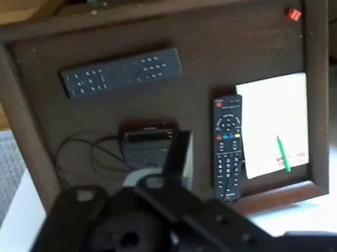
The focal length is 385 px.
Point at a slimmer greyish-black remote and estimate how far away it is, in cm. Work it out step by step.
Position in the image: (122, 72)
Edge pixels: (63, 85), (180, 60)
Size in the image = sqrt((180 - 63)^2 + (85 - 60)^2) = 120 px
Actual size ≈ 17.8 cm
Distance = focal length * actual size / size in the image = 385 * 17.8 / 120 = 57.1 cm
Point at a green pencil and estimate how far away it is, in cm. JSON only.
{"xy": [283, 153], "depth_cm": 71.0}
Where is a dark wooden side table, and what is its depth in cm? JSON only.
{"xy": [318, 42], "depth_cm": 64.0}
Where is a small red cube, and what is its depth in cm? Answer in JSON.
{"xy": [294, 14], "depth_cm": 62.0}
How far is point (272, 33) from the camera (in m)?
0.63
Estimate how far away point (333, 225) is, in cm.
75.8
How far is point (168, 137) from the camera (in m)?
0.63
